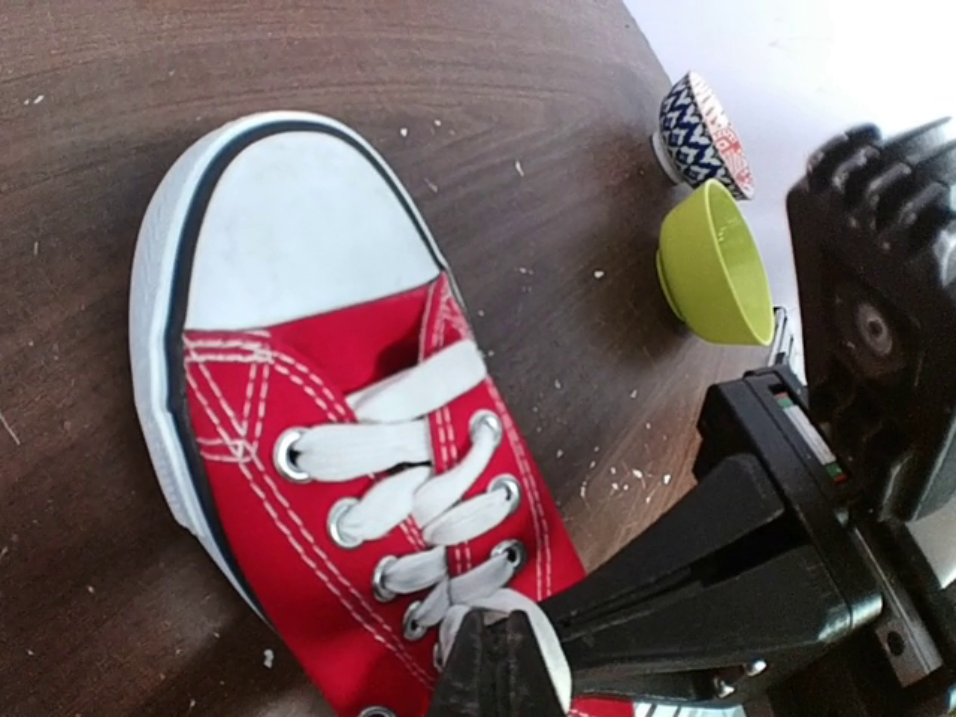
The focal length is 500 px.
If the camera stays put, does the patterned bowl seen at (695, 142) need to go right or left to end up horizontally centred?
left
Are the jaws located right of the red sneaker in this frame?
yes
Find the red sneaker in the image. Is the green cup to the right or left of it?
right
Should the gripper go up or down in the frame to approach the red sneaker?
up
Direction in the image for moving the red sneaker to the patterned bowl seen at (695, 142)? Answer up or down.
up
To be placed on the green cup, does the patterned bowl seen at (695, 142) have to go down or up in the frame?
down
